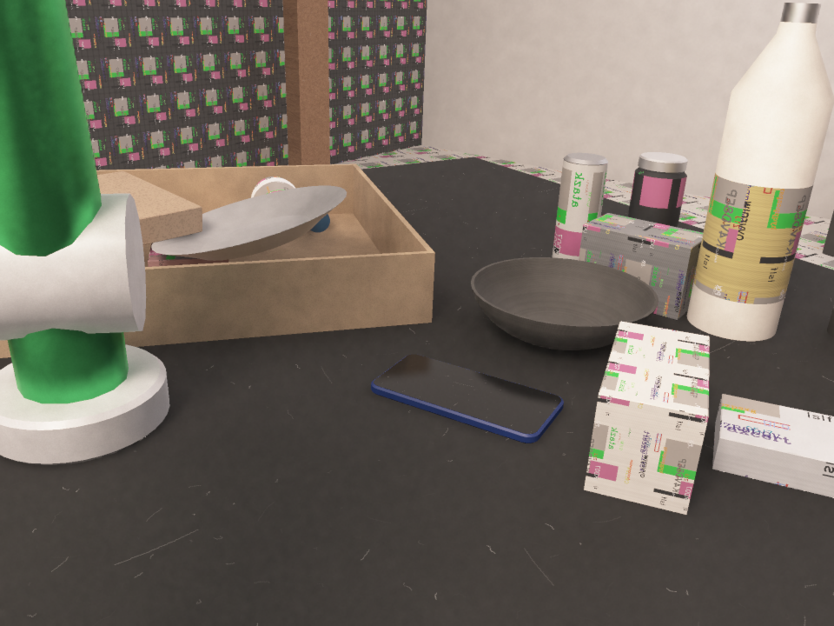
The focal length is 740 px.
How far from the camera would you say the plate at (255,223) is, in cm? A rough figure will do.
87

How far from the camera would you say the box at (646,256) is, in cm? A rough figure will do.
78

How far from the camera would you say the point at (421,83) is, in cm? A rough figure will do.
463

How far from the camera would you say the bottle at (763,183) is, in cm? A rough figure will do.
68

How far from the camera would you say the point at (521,292) is, in cm? A rough figure will do.
79

How far from the camera would you say the point at (209,328) is, in cm? A rough figure will do.
69

